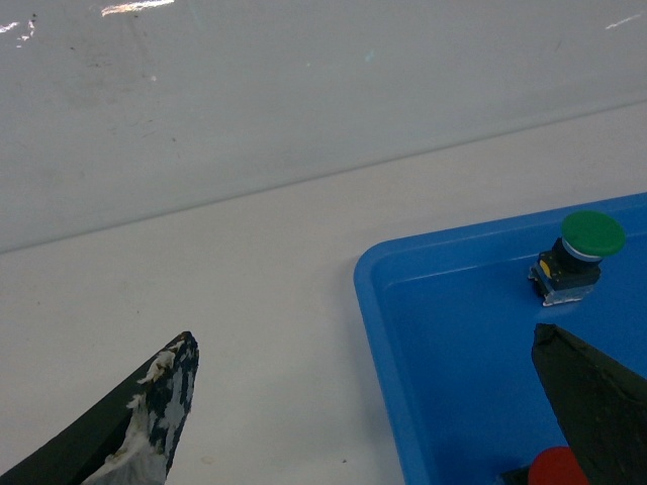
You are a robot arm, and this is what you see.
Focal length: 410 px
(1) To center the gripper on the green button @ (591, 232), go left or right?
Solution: From what I can see, right.
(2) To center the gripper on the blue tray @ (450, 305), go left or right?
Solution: From what I can see, right.
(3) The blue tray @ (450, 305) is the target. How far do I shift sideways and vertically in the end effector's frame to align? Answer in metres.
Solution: The sideways and vertical offset from the gripper's axis to the blue tray @ (450, 305) is 0.083 m to the right and 0.130 m down.
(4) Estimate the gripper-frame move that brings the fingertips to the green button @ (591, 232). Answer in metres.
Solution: Move the gripper 0.160 m to the right, 0.053 m down and 0.161 m forward.
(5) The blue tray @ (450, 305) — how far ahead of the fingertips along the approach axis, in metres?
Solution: About 0.184 m along the axis.
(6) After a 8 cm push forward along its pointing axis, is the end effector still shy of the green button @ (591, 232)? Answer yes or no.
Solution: yes
